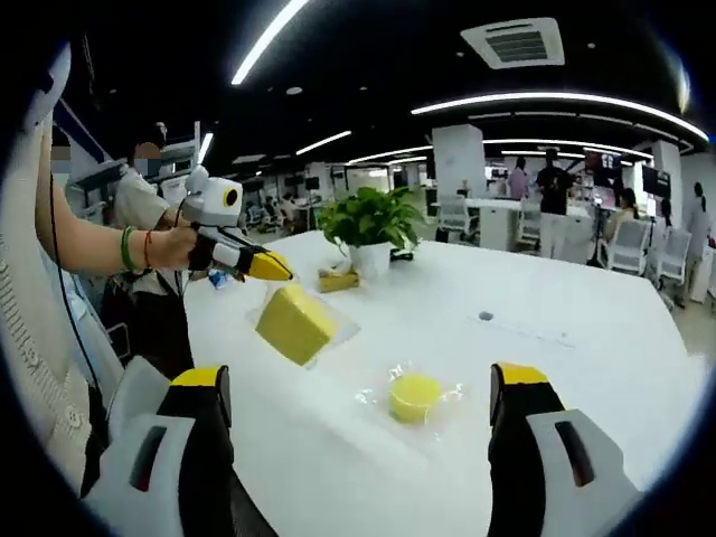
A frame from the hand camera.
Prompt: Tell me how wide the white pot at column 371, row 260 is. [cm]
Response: I'd say 13.3 centimetres.

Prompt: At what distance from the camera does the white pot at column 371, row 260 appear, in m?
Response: Roughly 0.809 metres.

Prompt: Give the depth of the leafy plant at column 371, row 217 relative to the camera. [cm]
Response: Roughly 75.4 centimetres.

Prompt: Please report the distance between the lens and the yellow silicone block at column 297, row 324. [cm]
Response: Around 26.5 centimetres.

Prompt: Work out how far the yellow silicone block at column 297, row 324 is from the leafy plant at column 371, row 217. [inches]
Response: Approximately 21.6 inches.

